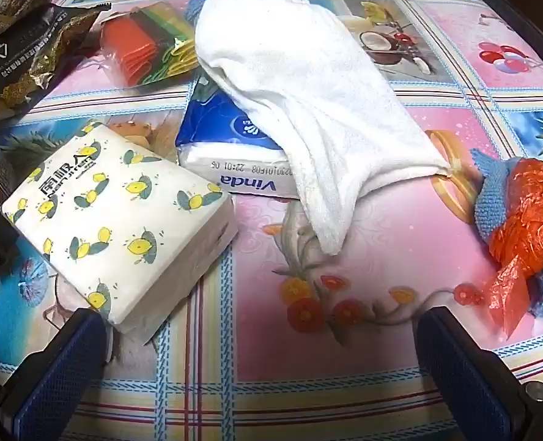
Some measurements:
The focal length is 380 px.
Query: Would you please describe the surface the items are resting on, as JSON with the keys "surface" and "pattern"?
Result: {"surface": "patterned covering", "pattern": "colourful squares with fruit and plant designs, separated by striped bands"}
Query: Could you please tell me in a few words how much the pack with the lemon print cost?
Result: I can't tell from the photo.
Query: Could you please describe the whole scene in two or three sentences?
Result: Several items lie on a colourful patterned cloth, including a white box-shaped pack with a lemon print, a blue and white pack, and a white cloth draped partly over it. A red and blue item sits at the right edge, and some shiny packaging is at the top left. Two dark gripper fingers reach in from the bottom corners.
Query: From where this photo was taken, how far away is the spot at (273, 131), in centimetres? Number only.
Result: 12.8
